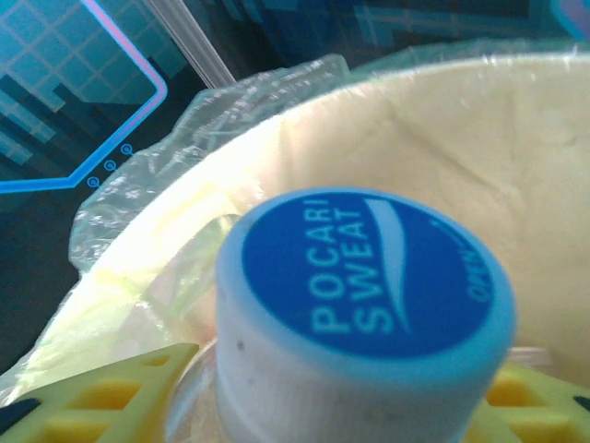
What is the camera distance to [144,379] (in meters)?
0.070

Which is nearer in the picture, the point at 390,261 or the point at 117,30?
the point at 390,261

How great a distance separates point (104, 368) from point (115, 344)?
93mm

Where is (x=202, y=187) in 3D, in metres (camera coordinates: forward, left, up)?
(0.156, 0.041, 0.016)

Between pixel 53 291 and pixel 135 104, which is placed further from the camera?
pixel 53 291

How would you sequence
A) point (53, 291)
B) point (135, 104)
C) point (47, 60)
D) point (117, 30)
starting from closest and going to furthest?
point (47, 60), point (117, 30), point (135, 104), point (53, 291)

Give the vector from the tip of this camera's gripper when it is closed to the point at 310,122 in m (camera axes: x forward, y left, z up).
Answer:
(0.051, -0.004, 0.076)

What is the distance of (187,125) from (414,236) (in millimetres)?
121

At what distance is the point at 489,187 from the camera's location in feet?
0.491

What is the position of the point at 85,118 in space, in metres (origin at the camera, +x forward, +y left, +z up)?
(0.522, 0.308, 0.156)

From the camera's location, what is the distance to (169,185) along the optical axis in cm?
15.2

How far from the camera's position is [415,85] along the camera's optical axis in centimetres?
12.6

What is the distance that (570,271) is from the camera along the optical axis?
15.9cm

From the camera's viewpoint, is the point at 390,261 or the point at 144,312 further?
the point at 144,312

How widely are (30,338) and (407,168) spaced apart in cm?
71.3

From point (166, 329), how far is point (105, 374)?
10.4 cm

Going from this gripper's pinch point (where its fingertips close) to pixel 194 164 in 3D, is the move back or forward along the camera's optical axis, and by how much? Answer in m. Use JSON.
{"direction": "forward", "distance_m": 0.059}

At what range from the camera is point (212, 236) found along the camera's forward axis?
0.564 feet

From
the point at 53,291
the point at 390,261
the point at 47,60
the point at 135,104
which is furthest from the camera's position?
the point at 53,291

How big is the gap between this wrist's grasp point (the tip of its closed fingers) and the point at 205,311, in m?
0.105

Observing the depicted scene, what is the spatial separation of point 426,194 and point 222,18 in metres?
0.412

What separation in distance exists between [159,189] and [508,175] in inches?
5.53

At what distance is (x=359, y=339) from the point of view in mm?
47

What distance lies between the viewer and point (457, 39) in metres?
0.232

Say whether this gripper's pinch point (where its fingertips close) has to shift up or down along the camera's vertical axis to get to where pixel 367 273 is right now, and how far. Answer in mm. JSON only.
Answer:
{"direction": "up", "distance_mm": 27}

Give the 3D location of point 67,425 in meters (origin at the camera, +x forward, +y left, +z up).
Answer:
(0.057, 0.037, -0.032)

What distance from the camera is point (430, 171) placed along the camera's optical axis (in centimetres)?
15.5
